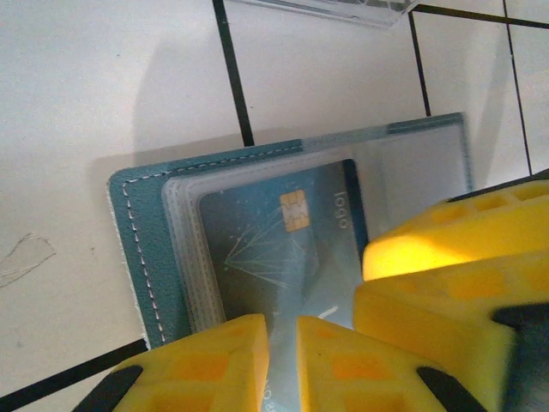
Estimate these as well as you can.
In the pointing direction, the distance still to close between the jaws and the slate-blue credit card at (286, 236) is 1.7 cm.
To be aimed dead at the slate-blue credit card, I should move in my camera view up.
